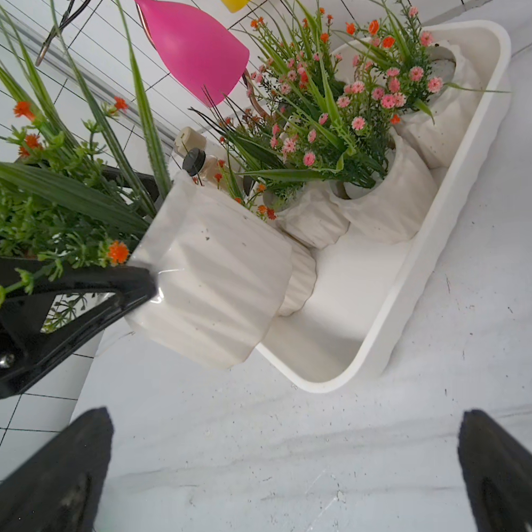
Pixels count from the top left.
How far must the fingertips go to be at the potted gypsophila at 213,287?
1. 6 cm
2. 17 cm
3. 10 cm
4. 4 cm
3.
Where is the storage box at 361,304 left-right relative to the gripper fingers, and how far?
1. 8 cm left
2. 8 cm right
2.
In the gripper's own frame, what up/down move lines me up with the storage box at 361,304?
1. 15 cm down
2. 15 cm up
1.
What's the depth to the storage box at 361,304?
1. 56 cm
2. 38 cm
2.
